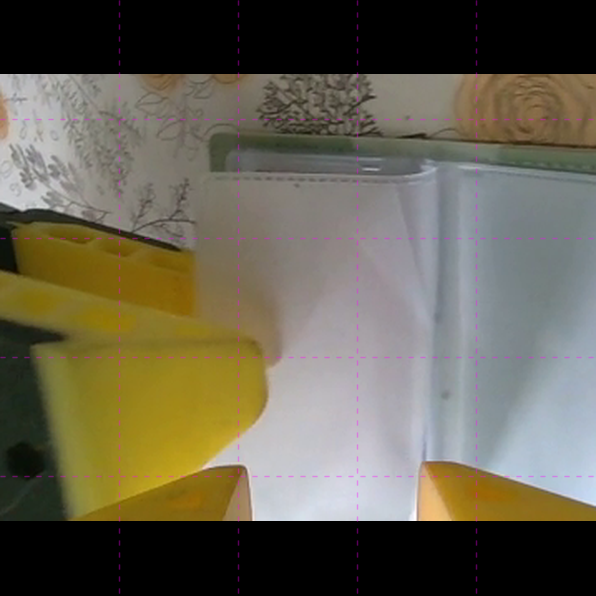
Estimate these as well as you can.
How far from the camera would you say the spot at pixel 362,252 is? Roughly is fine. 14 cm
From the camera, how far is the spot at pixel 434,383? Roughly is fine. 16 cm
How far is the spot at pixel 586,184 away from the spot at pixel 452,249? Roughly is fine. 3 cm
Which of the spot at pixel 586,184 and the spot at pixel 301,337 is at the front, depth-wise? The spot at pixel 586,184
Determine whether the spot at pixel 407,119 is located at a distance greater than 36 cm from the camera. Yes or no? No
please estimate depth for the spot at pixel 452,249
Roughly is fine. 14 cm
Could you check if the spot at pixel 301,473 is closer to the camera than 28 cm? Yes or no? Yes
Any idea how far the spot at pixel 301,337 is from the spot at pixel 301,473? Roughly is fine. 3 cm
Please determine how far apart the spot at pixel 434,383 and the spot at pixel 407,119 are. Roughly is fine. 6 cm
